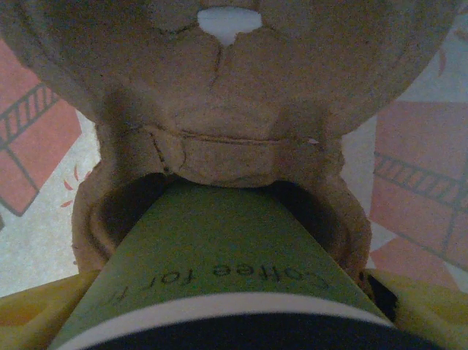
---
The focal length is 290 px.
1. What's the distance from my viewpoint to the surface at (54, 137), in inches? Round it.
5
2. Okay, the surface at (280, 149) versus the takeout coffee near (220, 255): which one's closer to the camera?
takeout coffee near (220, 255)
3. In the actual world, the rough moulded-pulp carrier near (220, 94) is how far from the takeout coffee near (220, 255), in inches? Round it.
2
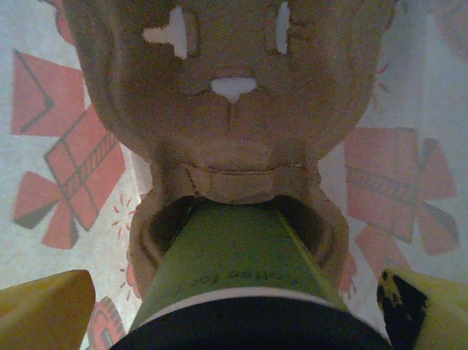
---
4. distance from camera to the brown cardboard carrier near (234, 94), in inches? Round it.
5
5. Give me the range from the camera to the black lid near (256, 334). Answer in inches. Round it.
2
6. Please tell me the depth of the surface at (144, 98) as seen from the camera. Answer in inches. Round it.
5
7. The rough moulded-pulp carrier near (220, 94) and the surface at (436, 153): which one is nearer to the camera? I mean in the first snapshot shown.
rough moulded-pulp carrier near (220, 94)
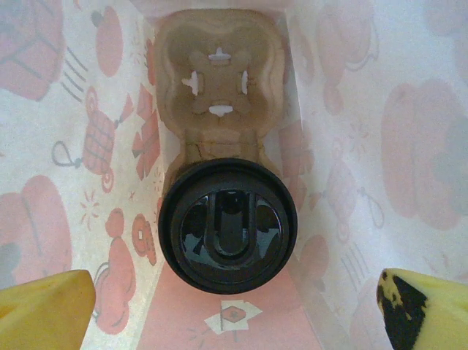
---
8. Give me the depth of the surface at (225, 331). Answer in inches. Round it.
7
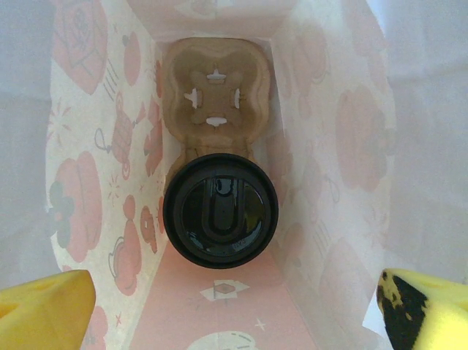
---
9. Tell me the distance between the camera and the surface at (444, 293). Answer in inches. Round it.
3
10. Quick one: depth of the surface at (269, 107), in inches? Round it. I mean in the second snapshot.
5
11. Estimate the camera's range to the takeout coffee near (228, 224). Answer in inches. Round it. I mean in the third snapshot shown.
7
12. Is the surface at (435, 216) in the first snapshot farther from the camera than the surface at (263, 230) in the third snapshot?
no
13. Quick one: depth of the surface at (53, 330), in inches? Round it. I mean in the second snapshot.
3
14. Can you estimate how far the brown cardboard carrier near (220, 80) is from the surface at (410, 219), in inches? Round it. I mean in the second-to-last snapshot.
8
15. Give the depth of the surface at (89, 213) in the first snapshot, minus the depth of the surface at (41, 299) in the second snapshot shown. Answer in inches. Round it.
1
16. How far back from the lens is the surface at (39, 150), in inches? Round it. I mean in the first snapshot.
5
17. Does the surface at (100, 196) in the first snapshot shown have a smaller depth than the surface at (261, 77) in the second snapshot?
yes
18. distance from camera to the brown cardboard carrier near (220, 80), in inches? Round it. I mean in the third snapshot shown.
11
